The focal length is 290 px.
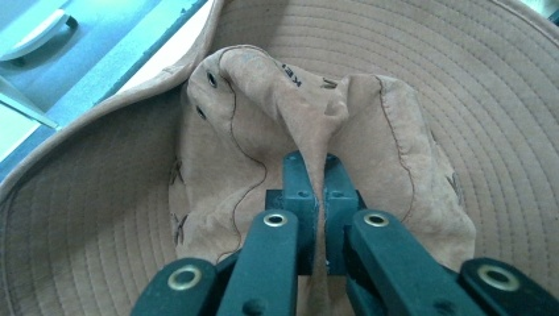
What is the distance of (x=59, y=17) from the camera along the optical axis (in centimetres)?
153.8

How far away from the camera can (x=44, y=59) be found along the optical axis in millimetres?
1518

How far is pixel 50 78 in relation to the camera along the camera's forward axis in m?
1.449

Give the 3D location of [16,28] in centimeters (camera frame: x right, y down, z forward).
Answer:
(-99.2, -49.1, 107.5)

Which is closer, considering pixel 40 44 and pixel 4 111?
pixel 4 111

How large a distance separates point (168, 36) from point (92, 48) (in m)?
0.429

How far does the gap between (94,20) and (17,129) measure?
0.769 m

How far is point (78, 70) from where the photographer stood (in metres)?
1.436

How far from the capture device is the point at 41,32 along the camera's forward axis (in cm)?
149.6

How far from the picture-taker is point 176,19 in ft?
4.796

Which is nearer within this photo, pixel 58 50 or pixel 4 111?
pixel 4 111

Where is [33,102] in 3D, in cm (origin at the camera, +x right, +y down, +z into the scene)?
(-121.4, -27.8, 140.0)

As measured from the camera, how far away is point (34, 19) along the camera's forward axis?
1103mm

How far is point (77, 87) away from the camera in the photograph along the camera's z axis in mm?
1389

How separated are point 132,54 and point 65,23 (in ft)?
1.757

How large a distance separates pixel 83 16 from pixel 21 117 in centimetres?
78.2
